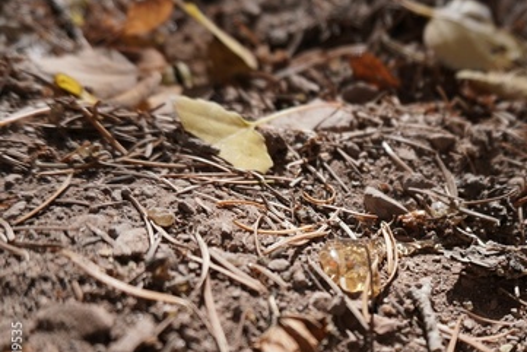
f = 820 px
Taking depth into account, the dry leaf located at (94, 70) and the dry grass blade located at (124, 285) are 110mm apart.
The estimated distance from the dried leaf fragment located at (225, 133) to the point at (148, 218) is 47mm.
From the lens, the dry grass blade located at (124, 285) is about 216mm away.
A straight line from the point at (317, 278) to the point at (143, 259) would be 48mm long.
